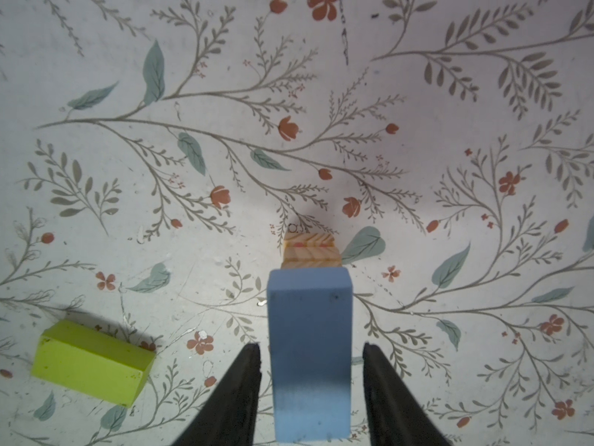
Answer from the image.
How far does point column 558, row 151 sit from the blue block located at column 310, row 309? Give it in centimetres. Format: JSON

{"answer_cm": 17.5}

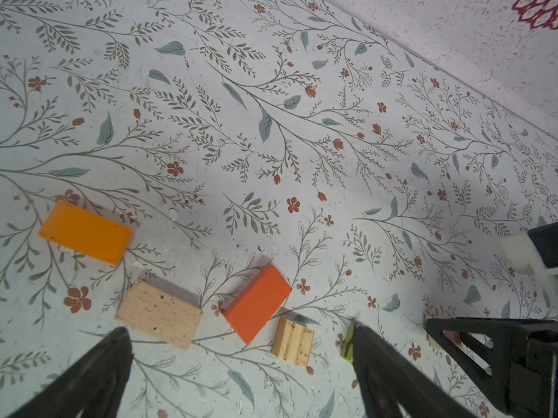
How far does the orange block located at column 85, row 232 sit from point column 232, row 161? Give it in centimetres. Format: JSON

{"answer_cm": 14.2}

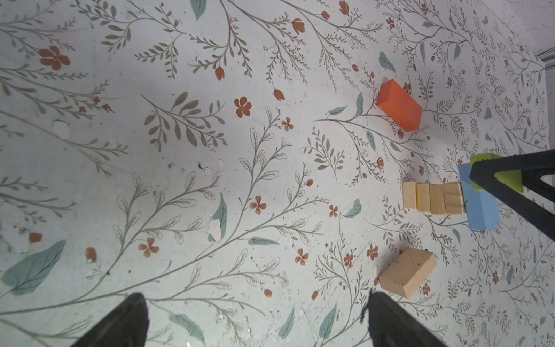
How far does the plain bar located at column 407, row 273 sit from point column 216, row 260? Give it in centimetres. Format: JSON

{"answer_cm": 19.9}

